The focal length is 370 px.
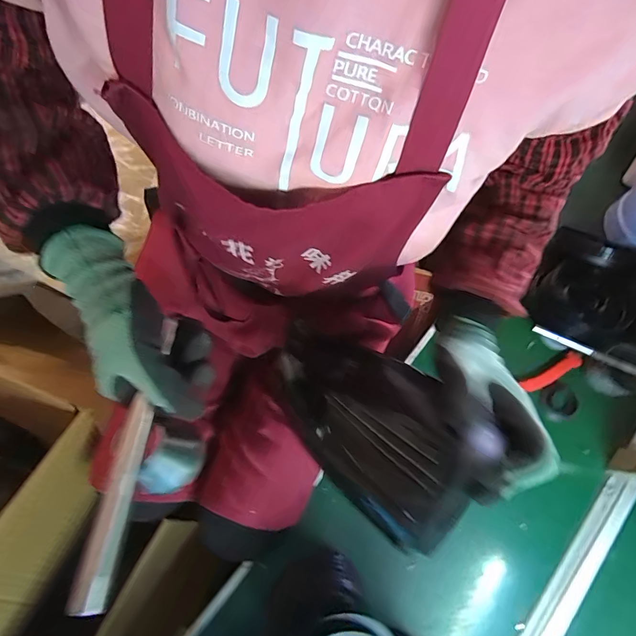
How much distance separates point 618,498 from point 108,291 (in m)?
0.698

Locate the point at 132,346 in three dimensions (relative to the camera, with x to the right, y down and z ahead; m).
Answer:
(-0.132, 0.021, 0.263)

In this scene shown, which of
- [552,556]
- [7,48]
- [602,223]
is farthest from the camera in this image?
[602,223]

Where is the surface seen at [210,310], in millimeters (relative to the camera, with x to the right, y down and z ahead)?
(-140, -10, 482)

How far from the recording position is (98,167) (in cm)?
32.0

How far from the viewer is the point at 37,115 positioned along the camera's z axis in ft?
0.892

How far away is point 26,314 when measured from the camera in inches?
34.24

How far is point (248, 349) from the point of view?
1.690 ft

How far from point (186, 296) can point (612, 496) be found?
66.3 cm

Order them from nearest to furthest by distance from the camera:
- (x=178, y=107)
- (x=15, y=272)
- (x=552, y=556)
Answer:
1. (x=178, y=107)
2. (x=552, y=556)
3. (x=15, y=272)

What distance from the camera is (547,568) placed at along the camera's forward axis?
0.507m

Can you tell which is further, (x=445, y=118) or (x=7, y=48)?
(x=7, y=48)

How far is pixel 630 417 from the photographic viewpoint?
0.570 metres

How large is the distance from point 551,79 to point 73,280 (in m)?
0.318

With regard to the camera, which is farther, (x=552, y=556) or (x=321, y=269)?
(x=552, y=556)

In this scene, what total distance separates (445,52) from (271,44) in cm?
8.1

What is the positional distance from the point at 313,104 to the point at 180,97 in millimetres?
69

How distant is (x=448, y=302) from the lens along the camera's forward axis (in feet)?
1.232

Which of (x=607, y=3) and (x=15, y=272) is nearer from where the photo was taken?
(x=607, y=3)

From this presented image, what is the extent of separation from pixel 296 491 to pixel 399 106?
0.421 meters

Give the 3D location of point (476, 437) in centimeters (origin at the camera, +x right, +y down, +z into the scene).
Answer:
(12.2, 9.2, 28.6)

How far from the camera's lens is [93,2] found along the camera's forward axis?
0.177 meters

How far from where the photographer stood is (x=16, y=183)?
26.6cm
